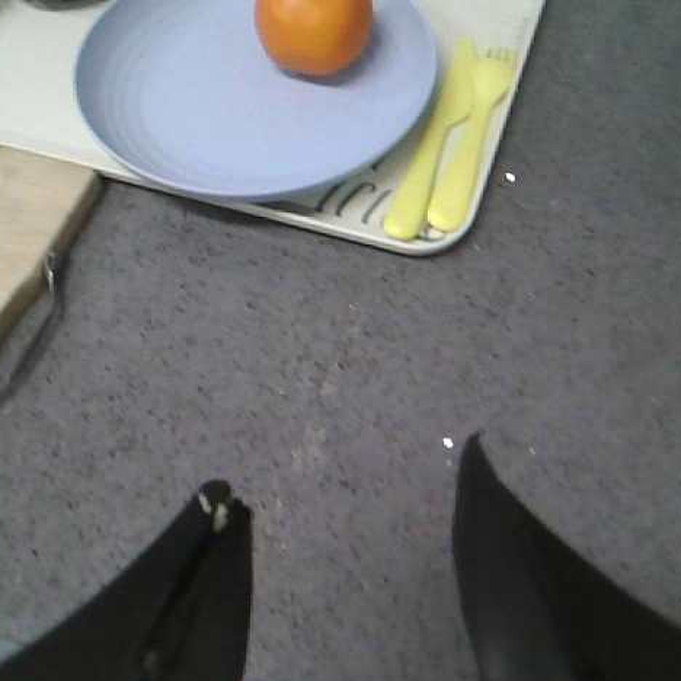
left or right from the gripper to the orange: left
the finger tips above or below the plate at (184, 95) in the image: below
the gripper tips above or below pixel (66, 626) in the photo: above
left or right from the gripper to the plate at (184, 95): left
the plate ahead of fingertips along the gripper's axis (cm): 40.1
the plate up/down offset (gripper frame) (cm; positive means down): -5.1
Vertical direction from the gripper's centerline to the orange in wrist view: up
